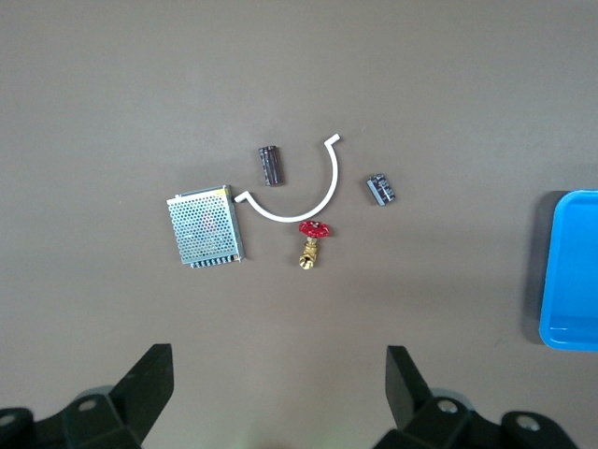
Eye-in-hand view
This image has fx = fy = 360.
required jaw opening for the perforated metal box at (202, 214) (meters):
0.105
the perforated metal box at (202, 214) depth from viewpoint (meters):
0.588
distance the dark cylindrical capacitor at (268, 153) to the perforated metal box at (202, 214) (meters):
0.146
